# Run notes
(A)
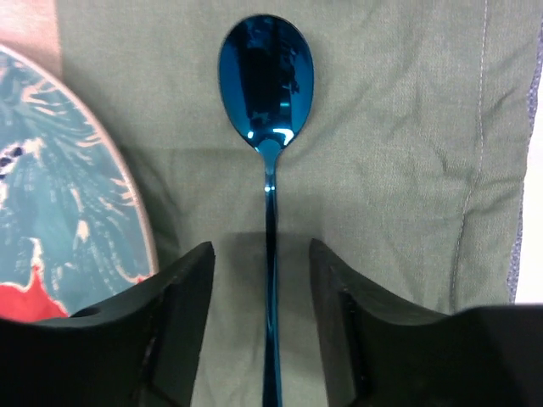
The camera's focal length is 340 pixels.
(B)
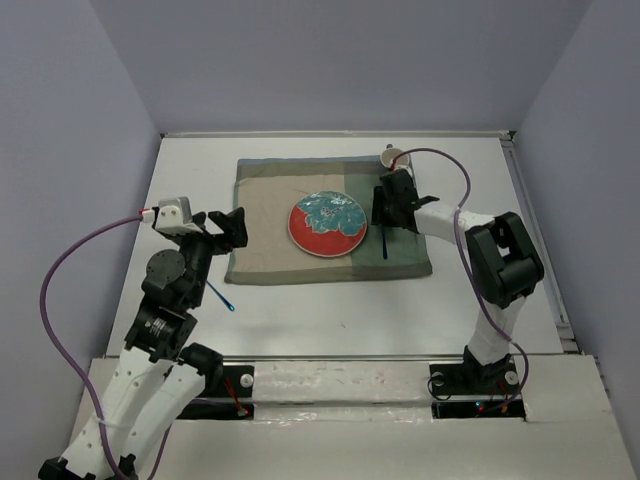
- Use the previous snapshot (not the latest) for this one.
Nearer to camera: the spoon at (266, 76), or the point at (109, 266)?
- I'd say the spoon at (266, 76).
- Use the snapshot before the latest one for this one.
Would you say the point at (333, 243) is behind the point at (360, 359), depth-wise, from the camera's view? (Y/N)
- Y
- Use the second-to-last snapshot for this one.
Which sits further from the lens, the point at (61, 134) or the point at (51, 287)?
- The point at (51, 287), by depth.
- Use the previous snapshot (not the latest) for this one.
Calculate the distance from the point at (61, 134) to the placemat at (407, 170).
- approx 6.1 inches
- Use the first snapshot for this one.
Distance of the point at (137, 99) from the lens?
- 6.1 inches or so.
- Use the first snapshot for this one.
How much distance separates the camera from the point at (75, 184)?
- About 6.2 inches from the camera.
